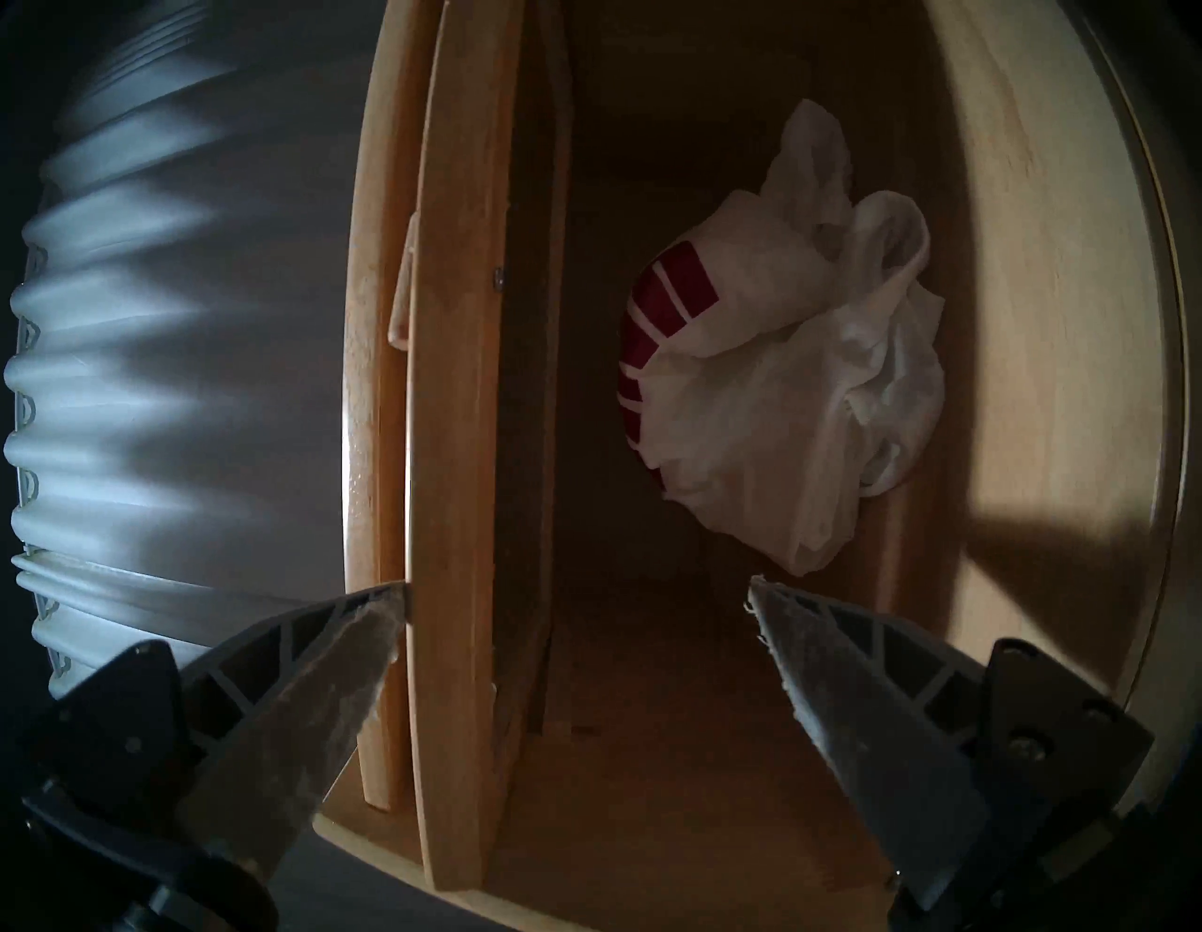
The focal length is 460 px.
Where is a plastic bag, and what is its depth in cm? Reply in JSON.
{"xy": [780, 389], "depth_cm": 19.5}
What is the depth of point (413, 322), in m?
0.108
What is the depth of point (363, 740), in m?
0.153
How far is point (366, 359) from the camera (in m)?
0.138
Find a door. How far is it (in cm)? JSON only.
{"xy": [462, 455], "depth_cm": 11.3}
